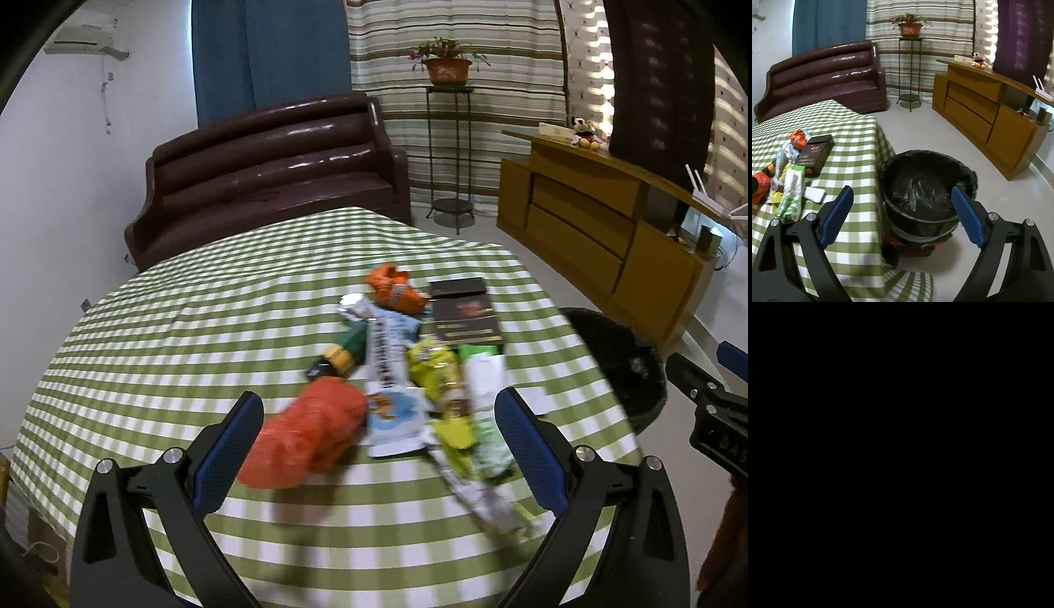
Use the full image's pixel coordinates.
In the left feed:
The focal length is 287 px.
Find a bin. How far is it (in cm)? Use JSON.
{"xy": [617, 361], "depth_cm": 34.8}
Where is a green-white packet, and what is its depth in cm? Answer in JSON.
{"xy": [487, 421], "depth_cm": 15.1}
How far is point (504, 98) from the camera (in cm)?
140.6
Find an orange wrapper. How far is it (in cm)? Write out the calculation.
Location: (395, 292)
Endpoints: (367, 277), (426, 303)
Apparent span = √((426 − 367)² + (303 − 277)²) = 64 px
Actual span ≈ 5.9 cm
Distance from the camera = focal length × actual span ÷ apparent span = 287 × 5.9 ÷ 64 = 26.5 cm
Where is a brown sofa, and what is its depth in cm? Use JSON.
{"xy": [271, 169], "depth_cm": 174.8}
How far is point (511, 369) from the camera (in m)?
0.209
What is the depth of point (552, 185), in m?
1.146
